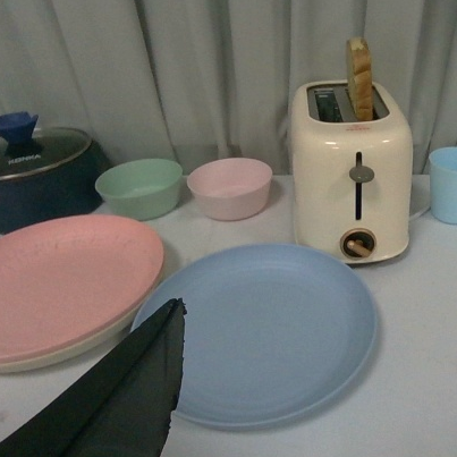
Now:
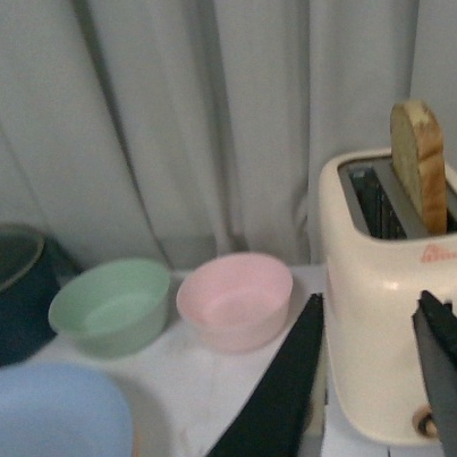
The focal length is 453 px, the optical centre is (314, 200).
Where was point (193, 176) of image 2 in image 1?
[203, 95]
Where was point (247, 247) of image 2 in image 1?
[241, 154]
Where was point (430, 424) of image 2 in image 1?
[350, 242]
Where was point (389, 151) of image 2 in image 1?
[346, 81]
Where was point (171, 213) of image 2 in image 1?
[185, 125]
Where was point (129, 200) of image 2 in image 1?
[155, 112]
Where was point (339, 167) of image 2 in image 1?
[308, 88]
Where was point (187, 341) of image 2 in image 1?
[194, 214]
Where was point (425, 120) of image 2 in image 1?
[360, 47]
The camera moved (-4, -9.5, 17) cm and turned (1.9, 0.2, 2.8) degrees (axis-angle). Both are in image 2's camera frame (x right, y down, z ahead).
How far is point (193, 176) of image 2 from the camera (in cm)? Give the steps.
Same point in image 1: (203, 95)
Lens distortion: small
Corrected for the turn = (203, 95) rotated by (-1.9, -0.2, -2.8) degrees = (197, 116)
Shift in y = 116 - 176 = -60 px
Pixels from centre = 116 - 200 = -84 px
Depth = (focal length × move down - pixels from centre × move ahead) / shift = (453 × (-9.5) - (-84) × 17) / (-60) = (-4303.5 - (-1428)) / (-60) = -2875.5 / (-60) = 47.9 cm
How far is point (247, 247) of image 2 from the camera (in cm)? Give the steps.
Same point in image 1: (241, 154)
Lens distortion: small
Corrected for the turn = (241, 154) rotated by (-1.9, -0.2, -2.8) degrees = (238, 173)
Shift in y = 173 - 247 = -74 px
Pixels from centre = 173 - 200 = -27 px
Depth = (focal length × move down - pixels from centre × move ahead) / shift = (453 × (-9.5) - (-27) × 17) / (-74) = (-4303.5 - (-459)) / (-74) = -3844.5 / (-74) = 52.0 cm
